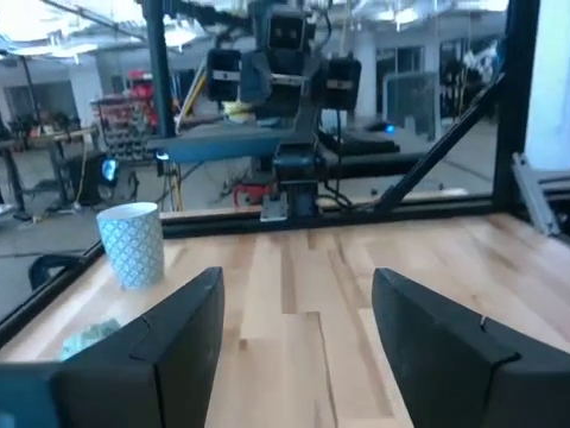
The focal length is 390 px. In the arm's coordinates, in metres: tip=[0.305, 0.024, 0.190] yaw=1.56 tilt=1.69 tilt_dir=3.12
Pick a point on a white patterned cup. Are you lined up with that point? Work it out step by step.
White patterned cup: pixel (127, 221)
Where the gripper would land if lowered vertically: below the picture
Offset right in the picture ≈ -0.198 m
Offset up in the picture ≈ 0.383 m
Picture right, in the arm's axes = (cos(yaw), sin(yaw)) = (cos(1.56), sin(1.56)) = (0.011, 1.000)
Picture up, in the arm's axes = (-sin(yaw), cos(yaw)) = (-1.000, 0.011)
Move = offset right × picture right + offset up × picture up = -0.198 × (0.011, 1.000) + 0.383 × (-1.000, 0.011) = (-0.385, -0.194) m
Target = tip + move = (0.305, 0.024) + (-0.385, -0.194) = (-0.080, -0.170) m
Length of the move = √((-0.385)² + (-0.194)²) = 0.431 m
Lined up (within 0.02 m)? 0.431 ≥ 0.02, so no
